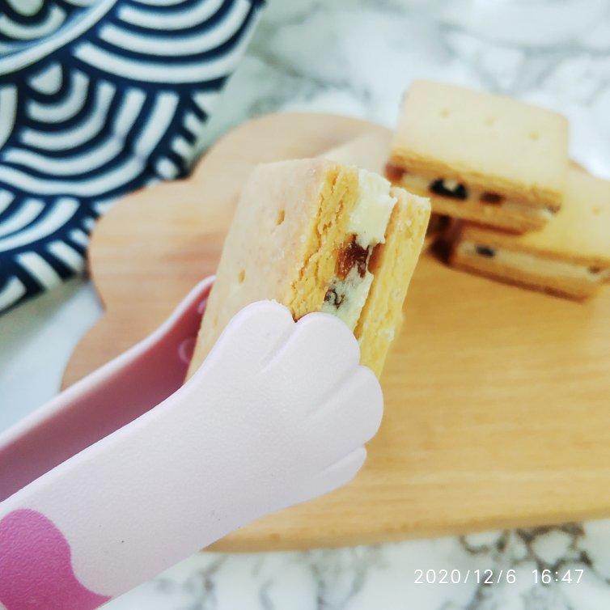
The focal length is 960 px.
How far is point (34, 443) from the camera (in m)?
0.199
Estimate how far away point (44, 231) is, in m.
0.249
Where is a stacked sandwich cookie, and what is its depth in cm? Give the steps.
Position in the image: (320, 251)
Edges: (218, 268), (424, 233)
Size in the image = √((424 − 218)² + (268 − 233)²) = 209 px
Physical size ≈ 4.0 cm
Distance = focal length × physical size ÷ size in the image = 960 × 4.0 ÷ 209 = 18.4 cm
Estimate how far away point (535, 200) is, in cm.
23.6
